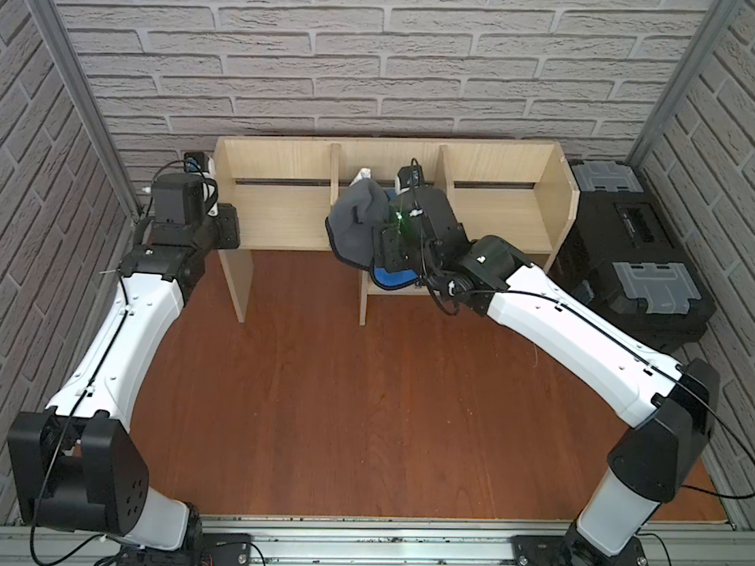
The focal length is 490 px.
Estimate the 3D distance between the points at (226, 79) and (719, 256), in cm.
99.1
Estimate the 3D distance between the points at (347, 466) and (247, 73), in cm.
76.9
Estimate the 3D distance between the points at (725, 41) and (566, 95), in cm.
26.8
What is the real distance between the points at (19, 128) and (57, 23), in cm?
21.9
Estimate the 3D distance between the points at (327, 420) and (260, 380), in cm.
15.1
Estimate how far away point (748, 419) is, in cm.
82.3
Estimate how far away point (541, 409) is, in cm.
92.0
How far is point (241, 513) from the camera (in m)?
0.81
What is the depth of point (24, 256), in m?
0.85
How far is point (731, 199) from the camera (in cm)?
86.4
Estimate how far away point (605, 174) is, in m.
1.06
